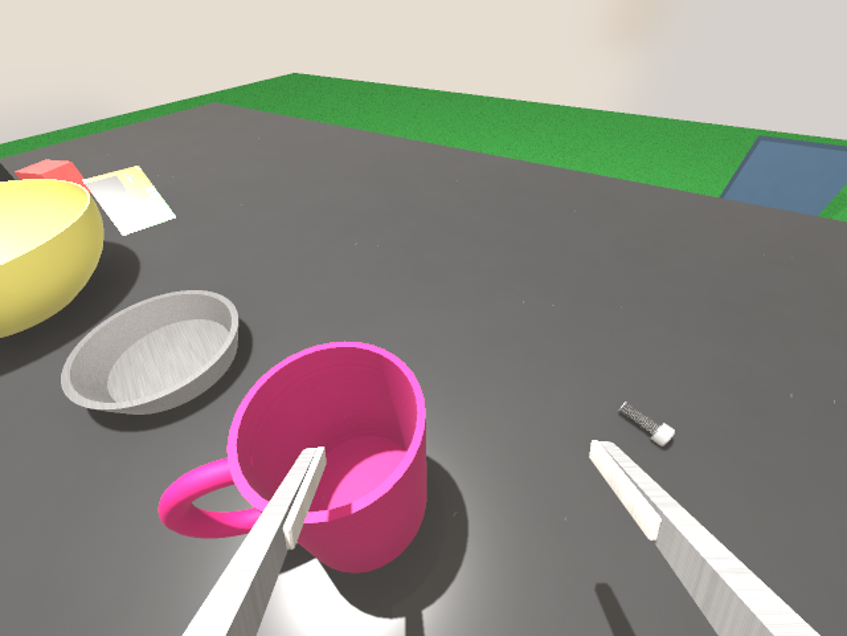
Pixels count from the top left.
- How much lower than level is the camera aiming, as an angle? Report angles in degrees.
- approx. 45°
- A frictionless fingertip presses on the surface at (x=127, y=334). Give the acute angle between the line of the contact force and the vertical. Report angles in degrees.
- approx. 67°
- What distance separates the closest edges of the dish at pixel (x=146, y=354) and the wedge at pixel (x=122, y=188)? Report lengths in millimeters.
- approx. 181 millimetres
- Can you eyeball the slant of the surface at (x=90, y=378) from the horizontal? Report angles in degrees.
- approx. 67°
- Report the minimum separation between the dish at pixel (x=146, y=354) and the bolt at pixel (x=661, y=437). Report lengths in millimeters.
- approx. 261 millimetres
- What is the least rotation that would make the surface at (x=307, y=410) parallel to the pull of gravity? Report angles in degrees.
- approx. 0°
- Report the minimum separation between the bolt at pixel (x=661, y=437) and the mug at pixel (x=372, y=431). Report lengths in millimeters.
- approx. 129 millimetres
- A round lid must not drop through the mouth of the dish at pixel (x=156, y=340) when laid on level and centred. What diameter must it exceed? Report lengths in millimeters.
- approx. 98 millimetres
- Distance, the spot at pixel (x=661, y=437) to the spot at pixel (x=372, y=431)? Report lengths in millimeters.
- approx. 169 millimetres
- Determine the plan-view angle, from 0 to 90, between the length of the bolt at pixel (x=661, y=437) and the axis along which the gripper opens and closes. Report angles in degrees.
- approx. 51°
